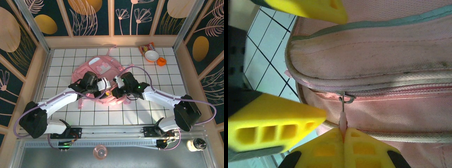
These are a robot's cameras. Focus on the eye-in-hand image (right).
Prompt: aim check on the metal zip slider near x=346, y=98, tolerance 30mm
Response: Yes.

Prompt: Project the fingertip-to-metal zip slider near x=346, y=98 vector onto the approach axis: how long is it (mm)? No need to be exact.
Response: About 22mm.

